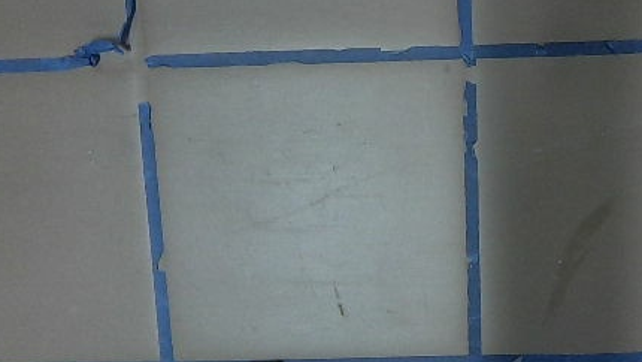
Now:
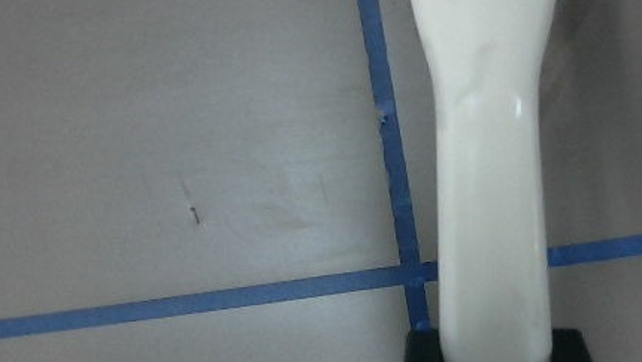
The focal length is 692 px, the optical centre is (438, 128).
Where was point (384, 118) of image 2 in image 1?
[471, 264]
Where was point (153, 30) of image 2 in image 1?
[332, 193]
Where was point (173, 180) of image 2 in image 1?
[331, 286]
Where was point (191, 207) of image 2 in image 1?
[340, 305]
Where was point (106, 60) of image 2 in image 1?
[299, 208]
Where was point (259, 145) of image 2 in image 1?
[389, 272]
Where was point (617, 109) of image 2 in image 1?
[618, 276]
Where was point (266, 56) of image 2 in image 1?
[402, 217]
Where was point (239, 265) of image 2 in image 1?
[366, 344]
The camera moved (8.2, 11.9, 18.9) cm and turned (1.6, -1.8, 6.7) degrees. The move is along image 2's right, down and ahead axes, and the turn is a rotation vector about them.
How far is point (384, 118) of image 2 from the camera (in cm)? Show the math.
Same point in image 1: (471, 264)
Lens distortion: small
With the camera's turn undone = (471, 264) rotated by (-1.6, 1.8, -6.7) degrees = (510, 278)
Disparity in y = 278 - 118 = 160 px
Pixels from centre = 278 - 128 = 150 px
Depth = (focal length · move down - pixels from centre · move ahead) / disparity = (692 · 11.9 - 150 · 18.9) / 160 = (8234.8 - 2835) / 160 = 5399.8 / 160 = 33.7 cm
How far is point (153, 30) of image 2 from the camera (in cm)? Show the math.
Same point in image 1: (332, 193)
Lens distortion: small
With the camera's turn undone = (332, 193) rotated by (-1.6, 1.8, -6.7) degrees = (363, 223)
Disparity in x = 363 - 153 = 210 px
Pixels from centre = 363 - 438 = -75 px
Depth = (focal length · move right - pixels from centre · move ahead) / disparity = (692 · 8.2 - (-75) · 18.9) / 210 = (5674.4 - (-1417.5)) / 210 = 7091.9 / 210 = 33.8 cm
